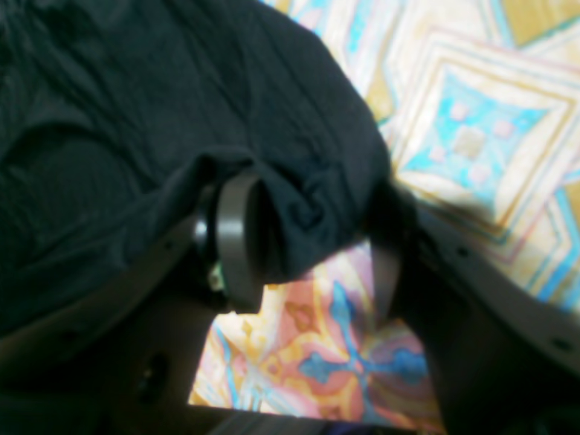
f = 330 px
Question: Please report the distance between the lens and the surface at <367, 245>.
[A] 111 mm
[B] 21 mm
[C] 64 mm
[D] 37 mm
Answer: A

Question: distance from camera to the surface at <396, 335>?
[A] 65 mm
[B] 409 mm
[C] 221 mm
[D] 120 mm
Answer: D

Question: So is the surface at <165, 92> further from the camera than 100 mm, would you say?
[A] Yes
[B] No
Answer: A

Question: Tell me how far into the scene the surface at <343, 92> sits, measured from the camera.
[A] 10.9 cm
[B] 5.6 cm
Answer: A

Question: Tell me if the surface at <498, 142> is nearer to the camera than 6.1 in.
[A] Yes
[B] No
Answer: A

